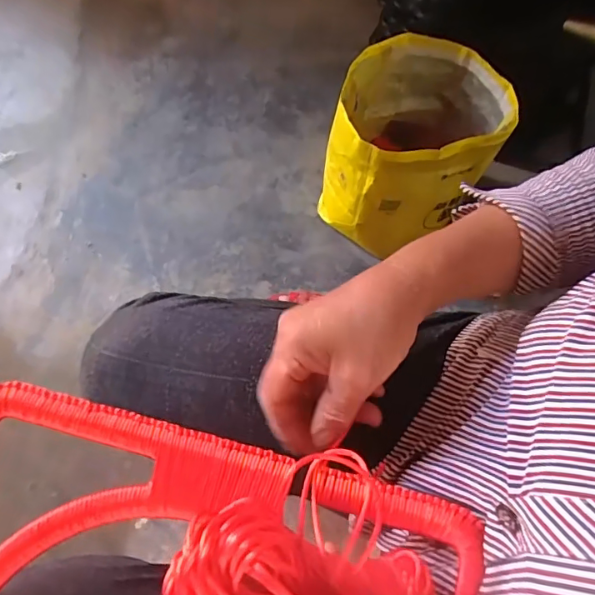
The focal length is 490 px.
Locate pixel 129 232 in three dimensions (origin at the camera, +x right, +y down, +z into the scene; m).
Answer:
(-0.296, -0.115, 0.852)

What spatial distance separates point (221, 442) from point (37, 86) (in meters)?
0.991

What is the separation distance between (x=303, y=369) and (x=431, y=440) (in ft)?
0.364

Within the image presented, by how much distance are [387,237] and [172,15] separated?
2.344 ft

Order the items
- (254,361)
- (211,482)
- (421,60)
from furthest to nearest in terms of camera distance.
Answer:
(421,60)
(254,361)
(211,482)

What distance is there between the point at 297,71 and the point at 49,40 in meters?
0.537

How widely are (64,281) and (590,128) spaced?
3.251ft

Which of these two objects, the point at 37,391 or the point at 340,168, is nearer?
the point at 37,391

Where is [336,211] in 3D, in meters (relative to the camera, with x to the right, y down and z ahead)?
(0.064, -0.142, 0.801)

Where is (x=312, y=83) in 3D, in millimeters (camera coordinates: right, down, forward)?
(32, -441, 1000)

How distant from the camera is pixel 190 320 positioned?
40.8cm

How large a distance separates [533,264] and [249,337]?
0.700 feet

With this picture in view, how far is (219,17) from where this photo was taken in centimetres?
103.7

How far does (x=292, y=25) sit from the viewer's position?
40.10 inches

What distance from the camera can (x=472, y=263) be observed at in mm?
331

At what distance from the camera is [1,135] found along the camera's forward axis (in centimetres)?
93.3

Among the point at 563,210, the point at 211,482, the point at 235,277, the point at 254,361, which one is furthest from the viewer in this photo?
the point at 235,277

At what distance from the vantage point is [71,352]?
2.526 feet

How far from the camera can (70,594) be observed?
31.1 centimetres

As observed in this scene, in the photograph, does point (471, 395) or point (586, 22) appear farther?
point (586, 22)

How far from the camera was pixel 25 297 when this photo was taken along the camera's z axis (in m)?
0.811

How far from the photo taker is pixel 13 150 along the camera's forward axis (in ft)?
3.031
